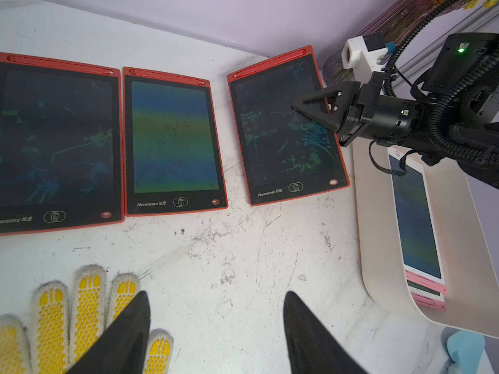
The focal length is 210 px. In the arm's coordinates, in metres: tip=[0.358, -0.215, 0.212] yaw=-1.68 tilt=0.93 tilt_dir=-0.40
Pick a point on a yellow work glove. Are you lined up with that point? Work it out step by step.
Yellow work glove: at (81, 310)
Where the gripper would land if lowered vertically: (166, 289)
Gap right in the image: about -0.087 m
Gap up in the image: about -0.018 m
Image right, in the arm's axes = (cos(yaw), sin(yaw)) = (cos(-1.68), sin(-1.68)) = (-0.109, -0.994)
Image up, in the arm's axes = (-sin(yaw), cos(yaw)) = (0.994, -0.109)
Move = gap right * image right + gap up * image up = -0.087 * (-0.109, -0.994) + (-0.018) * (0.994, -0.109) = (-0.008, 0.088) m
Goal = tip + move = (0.358, -0.215) + (-0.008, 0.088) = (0.350, -0.127) m
Distance to move = sqrt((-0.008)^2 + 0.088^2) = 0.088 m
Lined up (within 0.02 m)? 0.088 >= 0.02, so no
